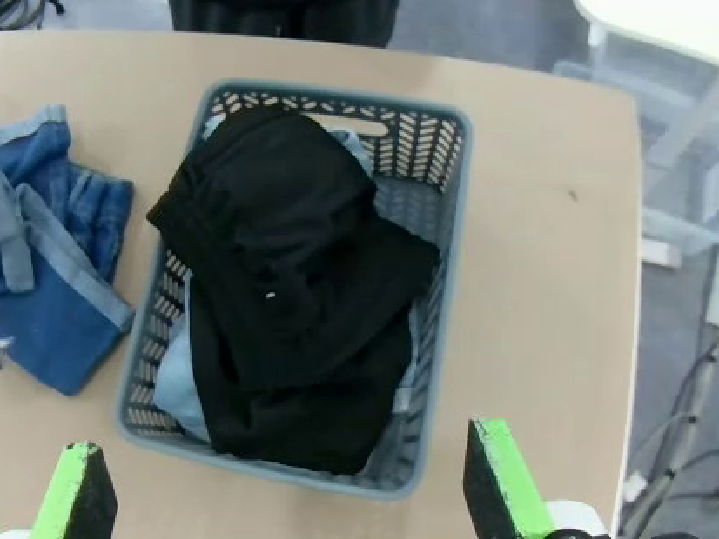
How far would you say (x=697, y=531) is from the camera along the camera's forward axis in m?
1.304

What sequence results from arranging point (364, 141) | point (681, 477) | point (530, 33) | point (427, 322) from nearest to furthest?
point (427, 322) → point (364, 141) → point (681, 477) → point (530, 33)

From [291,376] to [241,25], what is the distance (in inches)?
23.80

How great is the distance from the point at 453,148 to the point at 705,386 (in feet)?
4.112

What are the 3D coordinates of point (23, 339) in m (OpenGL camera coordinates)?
(-0.314, -0.065, -0.532)

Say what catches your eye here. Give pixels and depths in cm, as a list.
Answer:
- light denim bottoms (187, 385): 44.7 cm

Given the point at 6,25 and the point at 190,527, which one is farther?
the point at 6,25

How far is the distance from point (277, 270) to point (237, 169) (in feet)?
0.258

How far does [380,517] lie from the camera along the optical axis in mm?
512

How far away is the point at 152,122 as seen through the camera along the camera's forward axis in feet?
2.089

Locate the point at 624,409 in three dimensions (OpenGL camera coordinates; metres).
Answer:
(0.244, -0.126, -0.535)

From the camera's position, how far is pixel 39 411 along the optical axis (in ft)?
1.777

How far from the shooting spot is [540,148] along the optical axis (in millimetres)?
617

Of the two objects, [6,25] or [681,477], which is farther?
[6,25]

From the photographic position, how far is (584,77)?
157.3cm

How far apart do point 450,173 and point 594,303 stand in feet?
0.602

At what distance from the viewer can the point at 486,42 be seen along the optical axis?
5.689ft

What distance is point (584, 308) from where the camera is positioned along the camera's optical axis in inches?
22.26
